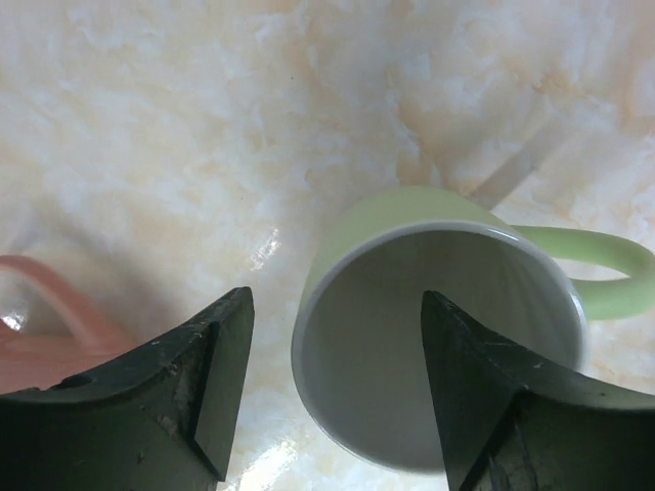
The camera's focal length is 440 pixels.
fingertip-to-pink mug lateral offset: 15 centimeters to the left
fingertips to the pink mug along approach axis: 1 centimeter
